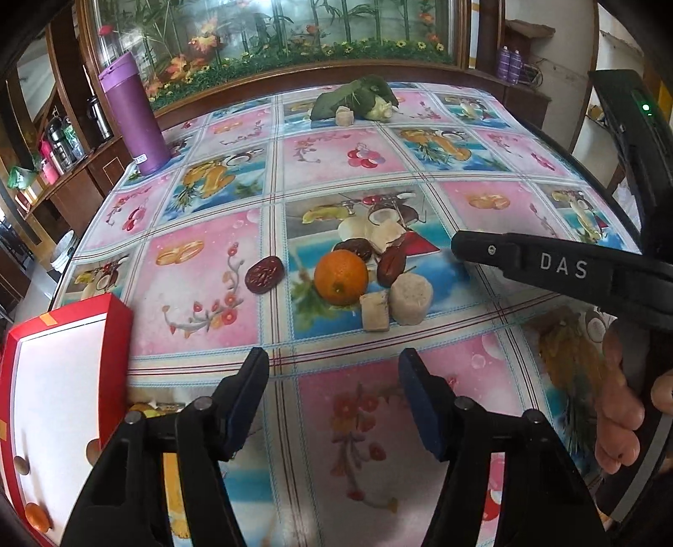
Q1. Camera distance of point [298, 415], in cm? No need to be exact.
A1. 12

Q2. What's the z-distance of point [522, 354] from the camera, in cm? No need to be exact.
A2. 13

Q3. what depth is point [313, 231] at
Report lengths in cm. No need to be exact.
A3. 20

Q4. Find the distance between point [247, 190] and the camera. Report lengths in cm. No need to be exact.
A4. 24

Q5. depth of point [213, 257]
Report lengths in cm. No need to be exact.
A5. 19

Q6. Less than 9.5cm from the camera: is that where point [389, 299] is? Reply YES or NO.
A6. NO

